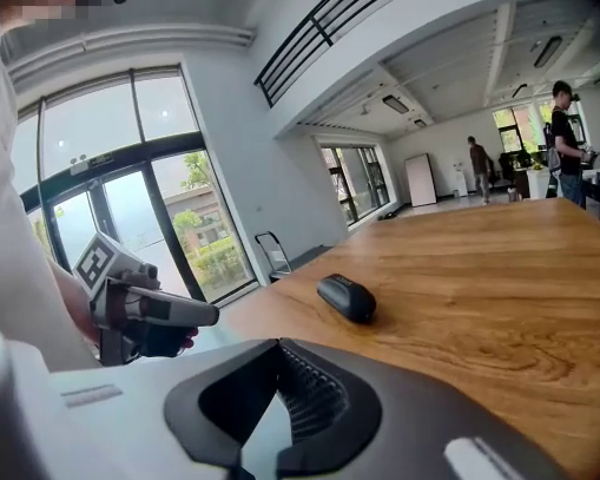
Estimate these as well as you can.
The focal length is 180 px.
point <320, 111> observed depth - 2.6 meters
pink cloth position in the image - no pink cloth in this image
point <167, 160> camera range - 2.1 meters
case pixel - <348, 298>
